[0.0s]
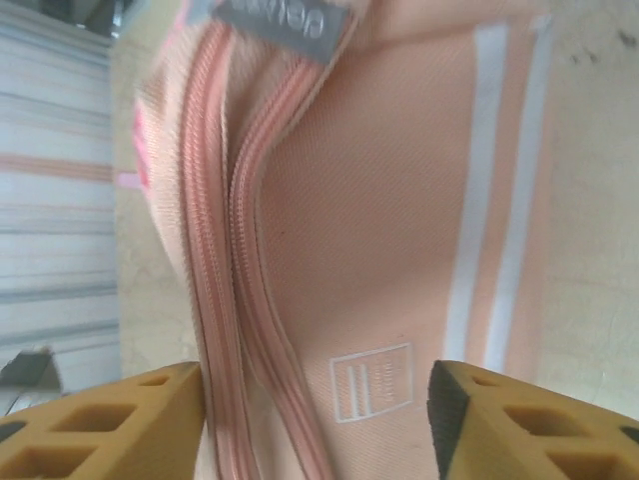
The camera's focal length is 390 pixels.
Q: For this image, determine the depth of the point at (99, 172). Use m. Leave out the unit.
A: 0.766
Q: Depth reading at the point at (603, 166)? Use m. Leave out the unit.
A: 0.229
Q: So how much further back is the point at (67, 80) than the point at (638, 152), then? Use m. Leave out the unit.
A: 0.519
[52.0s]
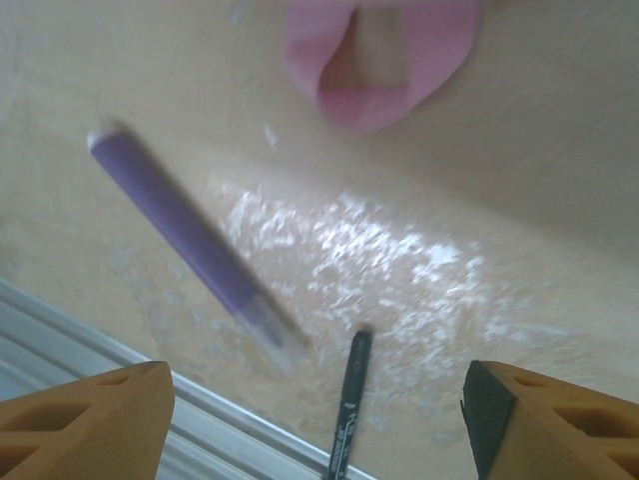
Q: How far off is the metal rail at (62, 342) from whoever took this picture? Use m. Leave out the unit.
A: 0.239
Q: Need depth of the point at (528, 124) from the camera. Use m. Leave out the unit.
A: 0.127
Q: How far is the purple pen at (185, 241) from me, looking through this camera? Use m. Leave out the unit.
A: 0.173
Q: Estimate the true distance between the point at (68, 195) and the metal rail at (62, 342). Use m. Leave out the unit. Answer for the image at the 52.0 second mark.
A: 0.099
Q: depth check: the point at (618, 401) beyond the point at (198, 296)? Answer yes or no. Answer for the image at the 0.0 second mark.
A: Yes.
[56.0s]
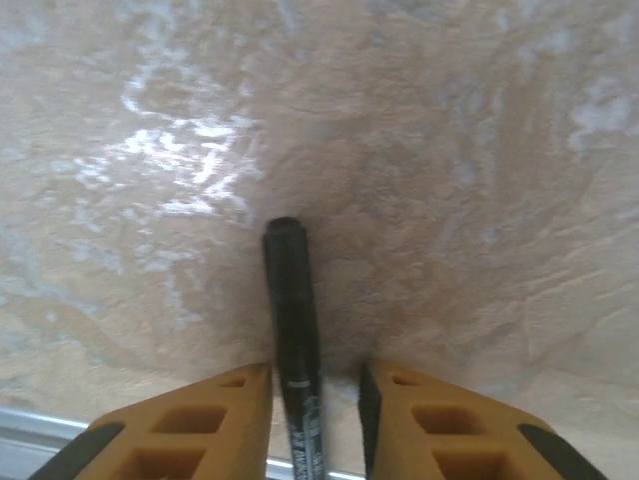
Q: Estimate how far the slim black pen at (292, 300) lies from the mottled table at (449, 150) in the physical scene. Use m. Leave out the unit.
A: 0.039
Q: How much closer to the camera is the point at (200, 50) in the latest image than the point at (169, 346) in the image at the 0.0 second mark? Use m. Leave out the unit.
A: 0.520
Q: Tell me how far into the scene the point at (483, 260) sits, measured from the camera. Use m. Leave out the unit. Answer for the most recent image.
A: 0.073
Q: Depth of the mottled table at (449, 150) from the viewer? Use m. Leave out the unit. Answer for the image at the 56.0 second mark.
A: 0.064
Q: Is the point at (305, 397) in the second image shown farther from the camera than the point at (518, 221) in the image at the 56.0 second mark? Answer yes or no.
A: Yes.
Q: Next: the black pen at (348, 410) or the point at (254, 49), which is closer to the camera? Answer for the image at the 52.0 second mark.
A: point at (254, 49)
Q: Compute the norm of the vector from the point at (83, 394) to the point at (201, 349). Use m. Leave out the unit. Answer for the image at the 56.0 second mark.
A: 0.042
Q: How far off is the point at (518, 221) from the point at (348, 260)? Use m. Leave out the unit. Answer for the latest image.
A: 0.031
